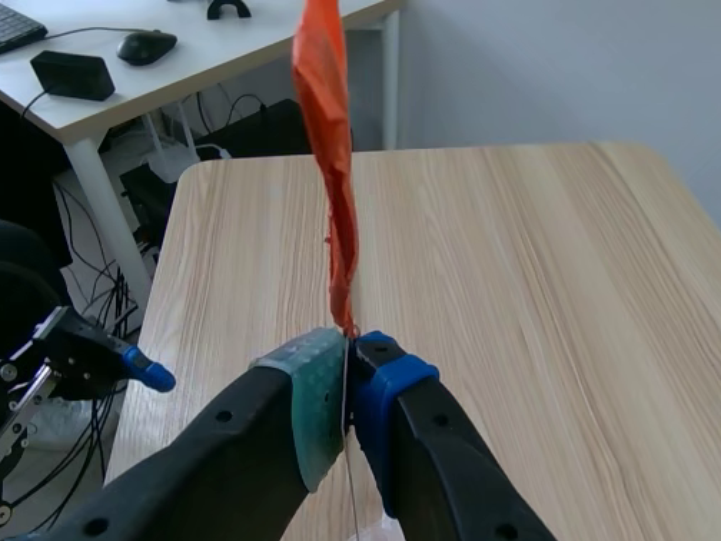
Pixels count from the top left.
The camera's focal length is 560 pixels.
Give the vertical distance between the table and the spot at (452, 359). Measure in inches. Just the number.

0.0

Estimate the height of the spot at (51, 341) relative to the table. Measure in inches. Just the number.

5.1

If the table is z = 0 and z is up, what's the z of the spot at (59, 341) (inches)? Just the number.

5.1

